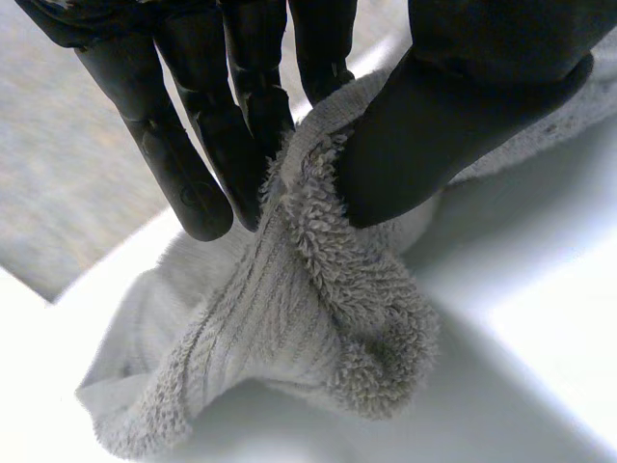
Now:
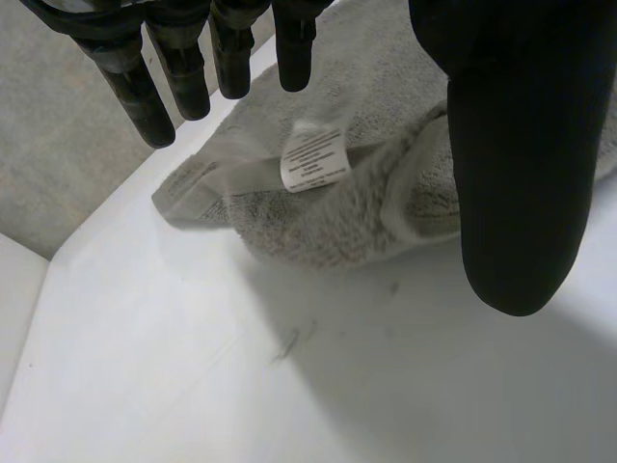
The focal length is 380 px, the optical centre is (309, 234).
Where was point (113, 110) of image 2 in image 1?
[136, 167]
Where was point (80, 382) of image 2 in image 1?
out of view
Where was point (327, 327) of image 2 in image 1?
out of view
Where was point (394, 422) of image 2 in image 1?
out of view
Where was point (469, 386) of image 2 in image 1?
out of view
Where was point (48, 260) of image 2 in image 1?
[49, 303]
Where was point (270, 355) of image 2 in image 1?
out of view
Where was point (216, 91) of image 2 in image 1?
hidden
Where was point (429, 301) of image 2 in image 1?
out of view
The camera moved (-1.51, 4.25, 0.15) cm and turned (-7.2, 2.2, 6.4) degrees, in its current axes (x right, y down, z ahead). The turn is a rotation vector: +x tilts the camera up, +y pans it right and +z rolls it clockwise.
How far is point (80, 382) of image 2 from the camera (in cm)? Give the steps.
Same point in image 1: out of view, so can't triangulate
Depth by eye ≈ 26.9 cm
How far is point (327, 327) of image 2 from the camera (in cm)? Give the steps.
Same point in image 1: out of view, so can't triangulate
Depth by eye ≈ 15.8 cm
